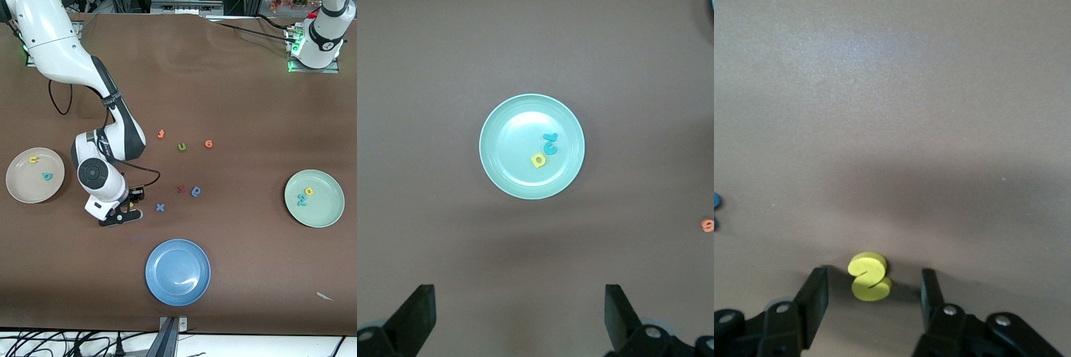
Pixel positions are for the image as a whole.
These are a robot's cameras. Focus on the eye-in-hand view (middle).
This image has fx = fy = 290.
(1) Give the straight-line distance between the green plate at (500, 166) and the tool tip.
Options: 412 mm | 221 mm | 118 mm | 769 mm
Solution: 412 mm
